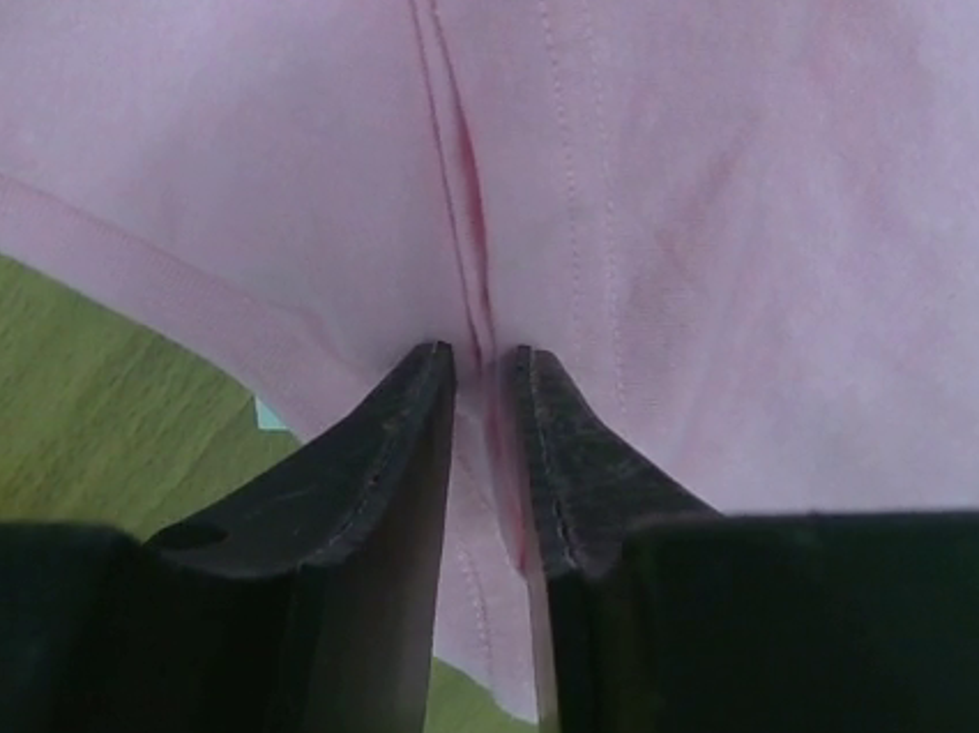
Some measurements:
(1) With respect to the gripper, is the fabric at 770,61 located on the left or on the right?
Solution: Right for the fabric at 770,61.
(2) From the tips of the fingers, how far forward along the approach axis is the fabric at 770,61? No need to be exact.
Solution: That'd be 3 centimeters.
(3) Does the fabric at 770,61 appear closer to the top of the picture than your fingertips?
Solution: Yes.
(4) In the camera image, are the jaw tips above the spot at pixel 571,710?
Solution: Yes.
